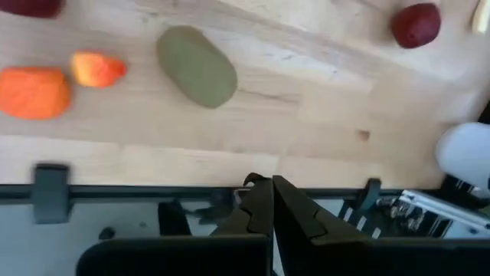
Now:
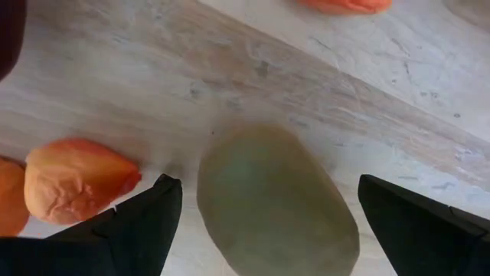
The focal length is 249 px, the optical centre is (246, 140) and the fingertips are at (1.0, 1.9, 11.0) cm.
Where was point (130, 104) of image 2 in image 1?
[111, 29]
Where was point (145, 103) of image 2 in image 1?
[119, 28]
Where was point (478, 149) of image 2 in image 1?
[296, 34]
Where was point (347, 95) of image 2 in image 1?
[221, 11]
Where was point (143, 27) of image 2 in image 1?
out of view
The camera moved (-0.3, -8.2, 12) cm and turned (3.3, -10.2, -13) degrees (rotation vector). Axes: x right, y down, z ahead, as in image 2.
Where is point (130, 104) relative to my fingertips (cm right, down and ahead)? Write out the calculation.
Same point in image 1: (111, 29)
Lens distortion: small
Corrected for the turn = (111, 29) rotated by (-3.3, 10.2, 13) degrees = (190, 32)
Disparity in y = 32 - 104 = -72 px
Pixels from centre = 32 - 140 = -108 px
Depth = (focal length * move down - pixels from centre * move ahead) / disparity = (249 * (-8.2) - (-108) * 12) / (-72) = (-2041.8 - (-1296)) / (-72) = -745.8 / (-72) = 10.4 cm
Right of the camera = (x - centre x) * depth / focal length = (130 - 246) * 10.4 / 249 = -4.8 cm
Down from the camera = (y - centre y) * depth / focal length = (104 - 140) * 10.4 / 249 = -1.5 cm
From the fingertips = (right, down, depth) - fingertips = (-4.8, -1.5, 10.4) - (1.0, 1.9, 11.0) = (-5.8, -3.4, -0.6) cm
Would closing now pinch that exact spot? no
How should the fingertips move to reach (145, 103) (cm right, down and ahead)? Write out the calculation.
Same point in image 1: (119, 28)
Lens distortion: small
Corrected for the turn = (119, 28) rotated by (-3.3, 10.2, 13) degrees = (196, 32)
Disparity in y = 32 - 103 = -71 px
Pixels from centre = 32 - 140 = -108 px
Depth = (focal length * move down - pixels from centre * move ahead) / disparity = (249 * (-8.2) - (-108) * 12) / (-71) = (-2041.8 - (-1296)) / (-71) = -745.8 / (-71) = 10.5 cm
Right of the camera = (x - centre x) * depth / focal length = (145 - 246) * 10.5 / 249 = -4.3 cm
Down from the camera = (y - centre y) * depth / focal length = (103 - 140) * 10.5 / 249 = -1.6 cm
From the fingertips = (right, down, depth) - fingertips = (-4.3, -1.6, 10.5) - (1.0, 1.9, 11.0) = (-5.3, -3.5, -0.5) cm
Would closing now pinch that exact spot? no
